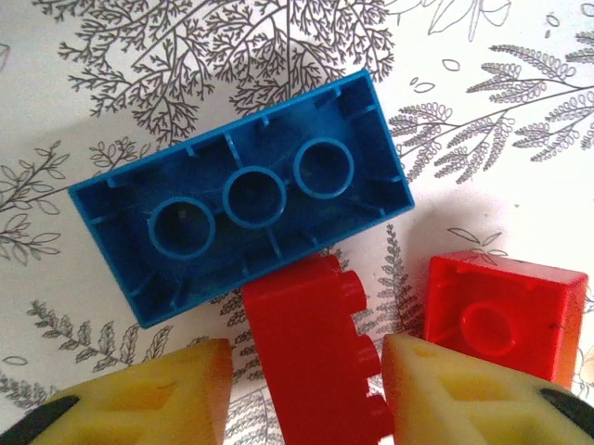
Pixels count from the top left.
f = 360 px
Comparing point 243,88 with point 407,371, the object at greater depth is point 243,88.
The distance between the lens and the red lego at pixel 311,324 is 0.070 m.
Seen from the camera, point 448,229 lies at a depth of 0.108 m.
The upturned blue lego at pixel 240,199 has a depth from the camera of 0.087 m.
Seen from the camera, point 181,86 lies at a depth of 0.089 m.
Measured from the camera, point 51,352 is 0.092 m away.
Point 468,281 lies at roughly 0.094 m from the camera.
